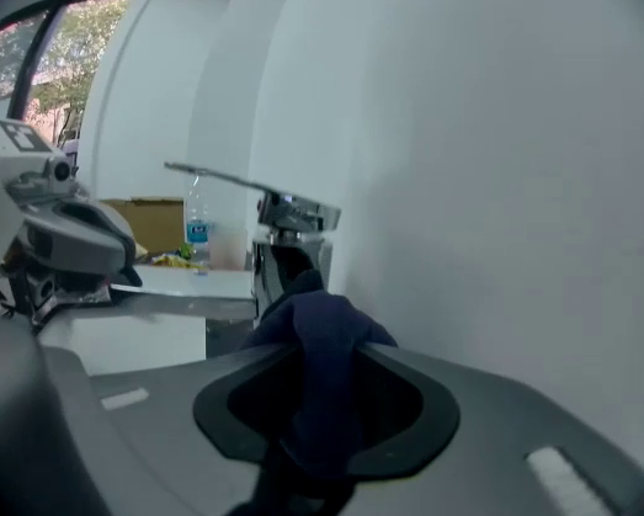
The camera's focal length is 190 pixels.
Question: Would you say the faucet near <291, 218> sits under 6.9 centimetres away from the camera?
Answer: No

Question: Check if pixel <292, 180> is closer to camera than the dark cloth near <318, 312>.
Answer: No

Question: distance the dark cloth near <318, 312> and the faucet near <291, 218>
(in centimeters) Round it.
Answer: 6 centimetres

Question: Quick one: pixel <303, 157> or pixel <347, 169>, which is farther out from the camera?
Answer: Pixel <303, 157>

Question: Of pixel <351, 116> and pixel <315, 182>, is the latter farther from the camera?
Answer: Yes

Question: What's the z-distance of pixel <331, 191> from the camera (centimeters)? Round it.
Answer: 19 centimetres

